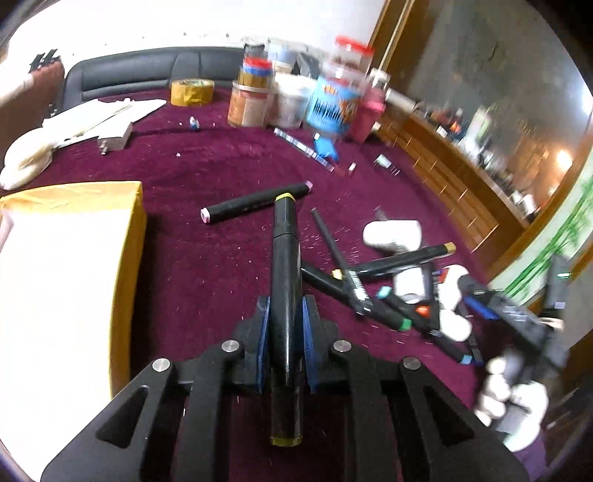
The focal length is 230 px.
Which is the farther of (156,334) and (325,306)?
(325,306)

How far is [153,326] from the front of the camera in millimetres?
144

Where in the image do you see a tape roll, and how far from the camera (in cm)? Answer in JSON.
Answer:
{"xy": [192, 91], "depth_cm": 40.3}

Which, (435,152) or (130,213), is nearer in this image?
(130,213)

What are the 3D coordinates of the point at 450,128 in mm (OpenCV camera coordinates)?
(771, -536, 756)

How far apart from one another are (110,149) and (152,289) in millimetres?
266

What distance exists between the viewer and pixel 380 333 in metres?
0.192

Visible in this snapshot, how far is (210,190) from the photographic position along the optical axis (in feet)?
0.838

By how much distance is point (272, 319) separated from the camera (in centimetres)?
11.2

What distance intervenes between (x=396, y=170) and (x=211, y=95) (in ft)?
1.531

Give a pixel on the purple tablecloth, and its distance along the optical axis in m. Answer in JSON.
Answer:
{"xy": [208, 267], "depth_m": 0.191}

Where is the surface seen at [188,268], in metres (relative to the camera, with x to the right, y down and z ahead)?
(-0.083, 0.021, 0.186)

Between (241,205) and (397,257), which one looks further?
(241,205)

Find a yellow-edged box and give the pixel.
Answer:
(70, 278)

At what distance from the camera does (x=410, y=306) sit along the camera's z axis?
204mm

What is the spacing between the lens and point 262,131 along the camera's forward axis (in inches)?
15.44

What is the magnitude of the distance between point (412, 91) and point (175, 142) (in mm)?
1537

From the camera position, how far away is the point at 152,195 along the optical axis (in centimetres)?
22.7

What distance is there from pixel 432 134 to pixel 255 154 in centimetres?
97.0

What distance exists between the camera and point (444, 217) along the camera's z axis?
379 mm
